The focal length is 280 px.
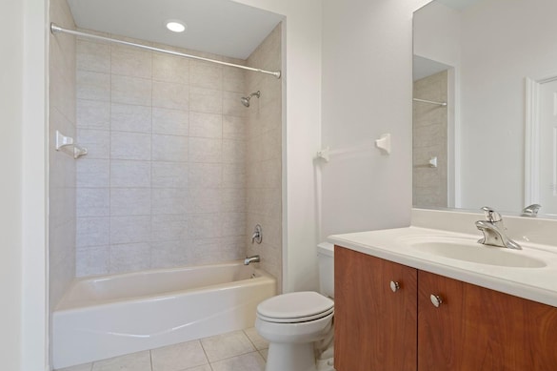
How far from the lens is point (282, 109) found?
7.02 feet

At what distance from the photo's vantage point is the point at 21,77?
142 cm

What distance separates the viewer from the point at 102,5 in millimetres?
2018

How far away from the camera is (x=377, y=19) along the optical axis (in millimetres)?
1686

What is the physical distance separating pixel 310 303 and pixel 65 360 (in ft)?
4.87

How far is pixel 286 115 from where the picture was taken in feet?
6.87

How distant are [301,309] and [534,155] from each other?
1226 mm

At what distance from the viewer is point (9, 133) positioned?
127 centimetres

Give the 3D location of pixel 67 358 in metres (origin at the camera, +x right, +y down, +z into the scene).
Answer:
(-1.25, 1.02, 1.64)

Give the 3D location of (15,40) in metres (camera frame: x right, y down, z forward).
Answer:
(-1.26, -0.69, 1.34)

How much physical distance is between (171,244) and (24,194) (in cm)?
129

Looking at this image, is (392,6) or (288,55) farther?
(288,55)

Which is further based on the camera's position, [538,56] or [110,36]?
[110,36]

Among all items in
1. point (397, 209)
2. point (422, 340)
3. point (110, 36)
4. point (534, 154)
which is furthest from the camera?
point (110, 36)

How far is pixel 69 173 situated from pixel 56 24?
0.97 m

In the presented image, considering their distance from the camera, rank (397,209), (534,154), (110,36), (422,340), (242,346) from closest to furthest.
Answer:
(422,340) → (534,154) → (397,209) → (242,346) → (110,36)

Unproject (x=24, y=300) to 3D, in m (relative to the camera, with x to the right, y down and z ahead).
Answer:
(-1.30, 0.59, 1.43)

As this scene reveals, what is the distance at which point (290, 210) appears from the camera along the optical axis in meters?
2.09

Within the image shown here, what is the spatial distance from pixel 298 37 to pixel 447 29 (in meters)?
1.11

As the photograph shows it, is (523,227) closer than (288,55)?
Yes

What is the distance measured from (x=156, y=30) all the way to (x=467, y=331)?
2.79 metres

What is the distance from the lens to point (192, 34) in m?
2.40

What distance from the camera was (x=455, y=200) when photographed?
4.21ft
